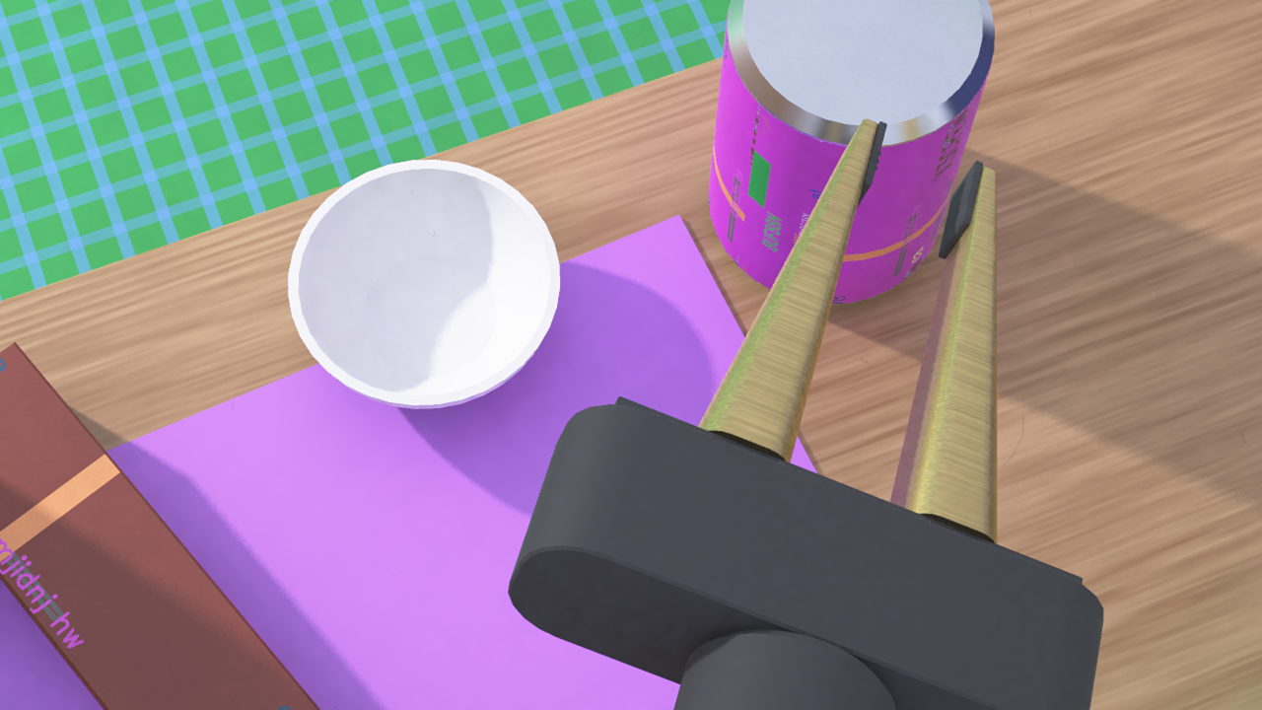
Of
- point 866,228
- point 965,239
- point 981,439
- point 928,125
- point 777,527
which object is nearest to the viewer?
point 777,527

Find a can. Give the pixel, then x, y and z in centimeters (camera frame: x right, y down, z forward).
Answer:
(815, 108), at (5.0, -6.6, 62.2)

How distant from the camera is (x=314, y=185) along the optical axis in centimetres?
165.5

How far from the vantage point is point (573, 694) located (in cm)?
66.7

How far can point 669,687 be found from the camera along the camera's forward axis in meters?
0.67

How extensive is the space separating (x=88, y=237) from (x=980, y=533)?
1232 millimetres

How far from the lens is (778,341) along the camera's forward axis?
1.680ft

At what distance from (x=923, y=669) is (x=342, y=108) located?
1265 millimetres

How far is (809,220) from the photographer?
0.54 metres

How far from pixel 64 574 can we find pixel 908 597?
0.27 meters

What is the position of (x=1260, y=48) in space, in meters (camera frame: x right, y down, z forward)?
(0.207, -0.101, 0.761)

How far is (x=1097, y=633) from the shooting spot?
492 mm

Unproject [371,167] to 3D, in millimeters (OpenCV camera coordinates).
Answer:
(-187, -135, 1662)

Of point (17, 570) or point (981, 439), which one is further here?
point (17, 570)

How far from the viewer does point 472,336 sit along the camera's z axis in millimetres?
707

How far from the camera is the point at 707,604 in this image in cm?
46.6

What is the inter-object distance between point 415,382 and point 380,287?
3.5 cm

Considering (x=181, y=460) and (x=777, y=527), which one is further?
(x=181, y=460)
